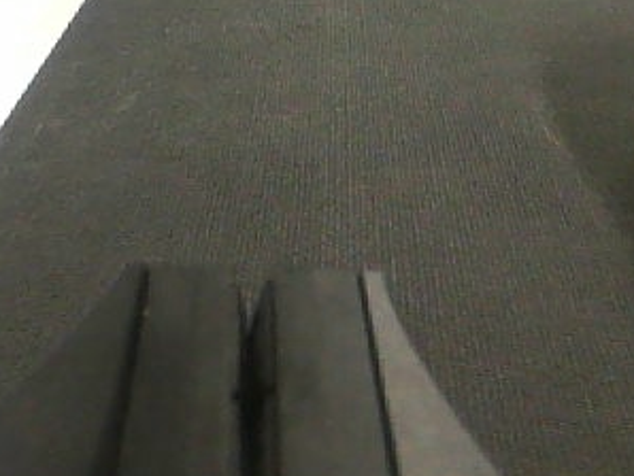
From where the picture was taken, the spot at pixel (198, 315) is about 0.100 m away.
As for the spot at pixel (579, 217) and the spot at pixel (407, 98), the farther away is the spot at pixel (407, 98).
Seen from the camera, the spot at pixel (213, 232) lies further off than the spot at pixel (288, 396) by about 0.299 m.
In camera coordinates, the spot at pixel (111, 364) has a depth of 0.091 m.
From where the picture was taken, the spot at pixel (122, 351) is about 0.093 m away.
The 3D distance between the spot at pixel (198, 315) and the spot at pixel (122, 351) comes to 0.009 m.
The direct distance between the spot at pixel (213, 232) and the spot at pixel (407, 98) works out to 0.150 m.
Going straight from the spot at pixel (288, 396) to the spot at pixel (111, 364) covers 0.016 m.
